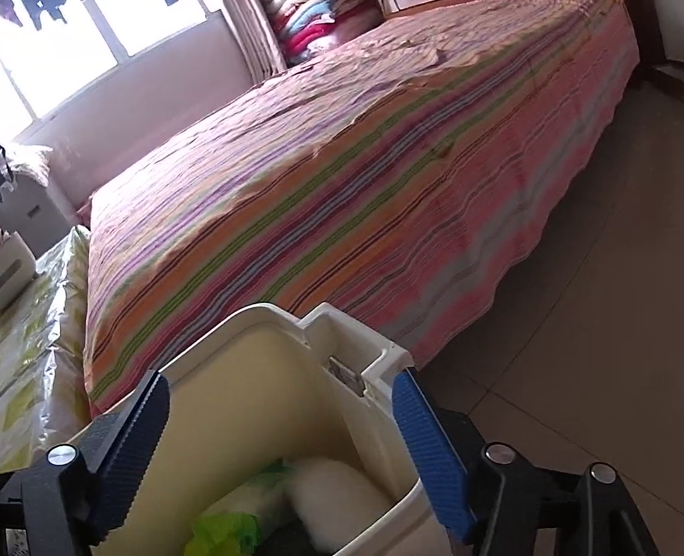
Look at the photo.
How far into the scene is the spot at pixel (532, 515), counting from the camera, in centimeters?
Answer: 5.8 centimeters.
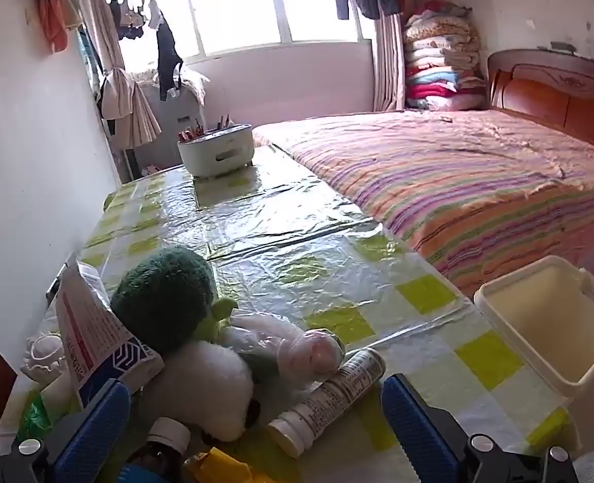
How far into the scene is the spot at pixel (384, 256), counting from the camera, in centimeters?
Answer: 41.3 centimeters.
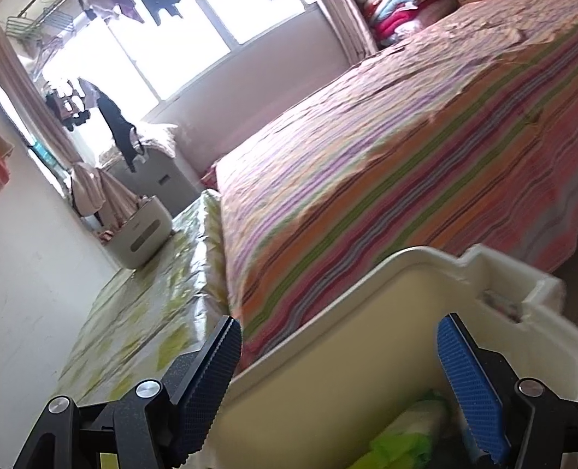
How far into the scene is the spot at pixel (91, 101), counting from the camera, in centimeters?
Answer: 172.1 centimeters.
